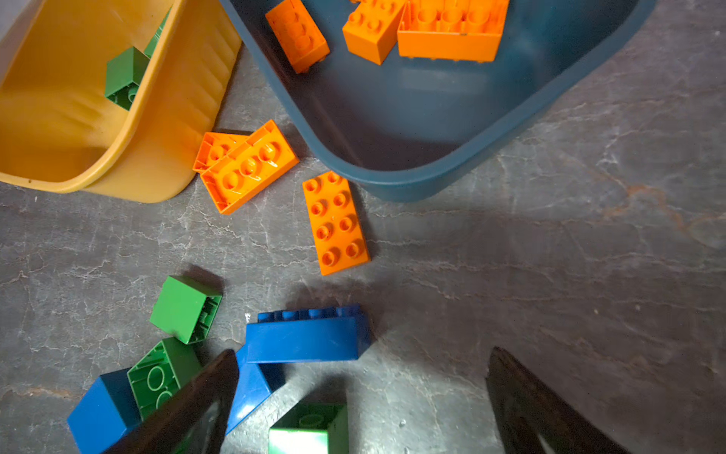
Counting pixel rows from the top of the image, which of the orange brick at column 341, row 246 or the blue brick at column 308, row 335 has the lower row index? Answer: The orange brick
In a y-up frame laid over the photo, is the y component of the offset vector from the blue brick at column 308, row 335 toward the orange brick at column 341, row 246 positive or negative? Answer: Positive
